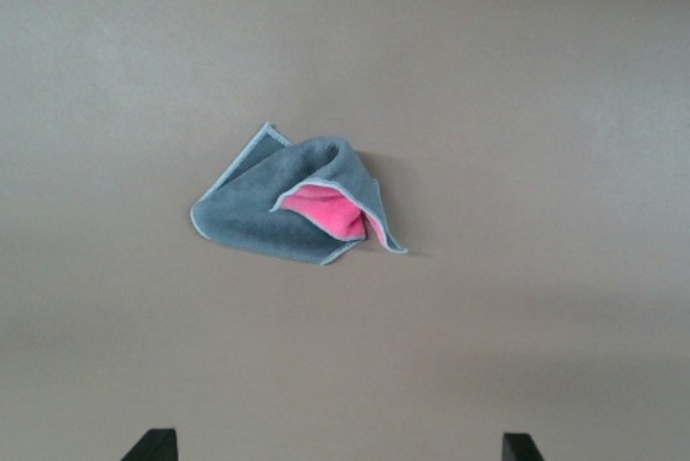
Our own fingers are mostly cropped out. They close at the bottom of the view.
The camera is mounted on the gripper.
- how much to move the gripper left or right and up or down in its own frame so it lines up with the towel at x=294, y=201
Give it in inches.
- 2.6 in left, 2.2 in up
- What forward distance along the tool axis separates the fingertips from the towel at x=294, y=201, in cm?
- 36.2 cm
